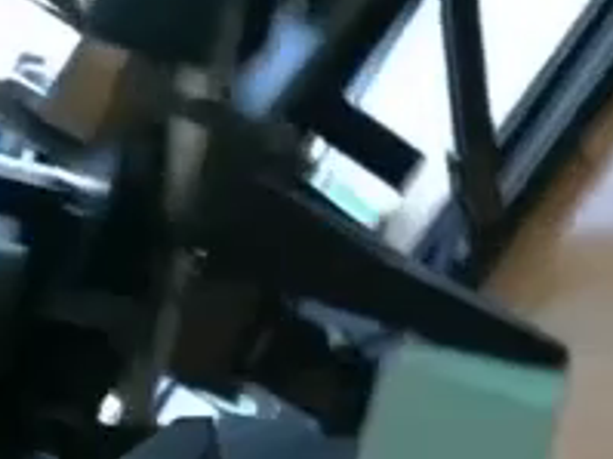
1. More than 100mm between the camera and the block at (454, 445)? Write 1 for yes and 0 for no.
1
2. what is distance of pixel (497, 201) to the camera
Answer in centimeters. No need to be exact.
63cm
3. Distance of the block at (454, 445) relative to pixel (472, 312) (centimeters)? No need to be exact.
3cm
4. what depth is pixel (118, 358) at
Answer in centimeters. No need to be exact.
20cm
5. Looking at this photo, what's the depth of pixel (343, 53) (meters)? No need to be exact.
1.00m
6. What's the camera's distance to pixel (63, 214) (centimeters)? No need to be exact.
19cm
